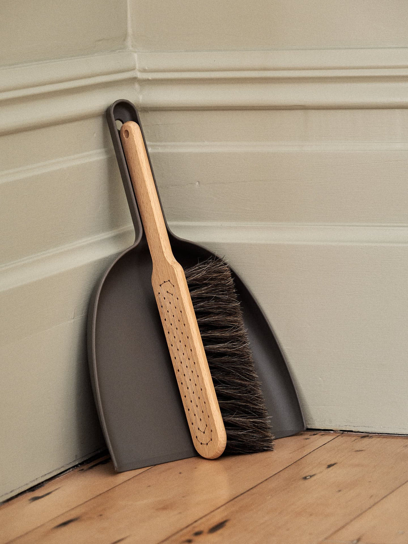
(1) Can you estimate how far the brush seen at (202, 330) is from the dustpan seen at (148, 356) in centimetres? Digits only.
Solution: 5.6
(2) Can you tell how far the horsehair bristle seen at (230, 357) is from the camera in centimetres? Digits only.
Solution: 83.4
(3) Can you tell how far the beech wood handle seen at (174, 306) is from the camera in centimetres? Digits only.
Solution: 81.4
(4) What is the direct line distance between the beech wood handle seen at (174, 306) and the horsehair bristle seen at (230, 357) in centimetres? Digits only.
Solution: 7.2
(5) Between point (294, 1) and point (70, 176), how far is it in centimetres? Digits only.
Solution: 25.1
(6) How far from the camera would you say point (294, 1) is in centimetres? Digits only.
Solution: 80.1
